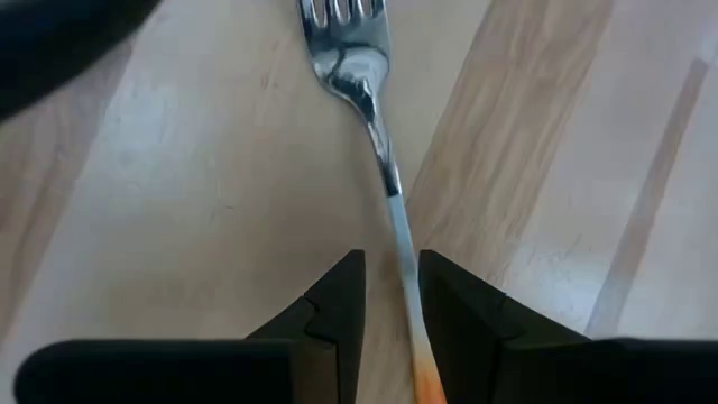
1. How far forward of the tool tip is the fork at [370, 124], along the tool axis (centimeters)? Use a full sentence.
The fork at [370, 124] lies ahead of the gripper tips, along the gripper axis, by 1.5 centimeters.
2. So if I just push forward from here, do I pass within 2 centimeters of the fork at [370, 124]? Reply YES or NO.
NO
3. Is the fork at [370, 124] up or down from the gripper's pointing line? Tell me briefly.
It's up.
